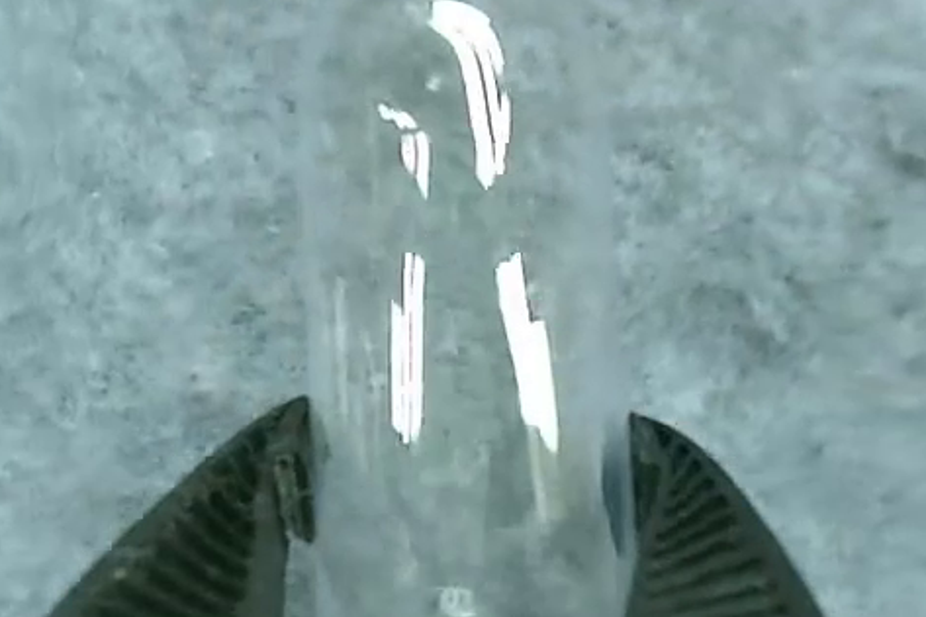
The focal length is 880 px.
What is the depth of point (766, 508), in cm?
12.9
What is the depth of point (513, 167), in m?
0.133
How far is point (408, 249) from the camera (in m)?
0.132
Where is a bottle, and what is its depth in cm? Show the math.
Location: (474, 514)
Opposite edges: (303, 291), (616, 278)
Size in pixels = √((616 - 303)² + (291 - 278)²) = 313 px
Real size ≈ 4.9 cm
Distance from the camera = focal length × real size / size in pixels = 880 × 4.9 / 313 = 13.8 cm
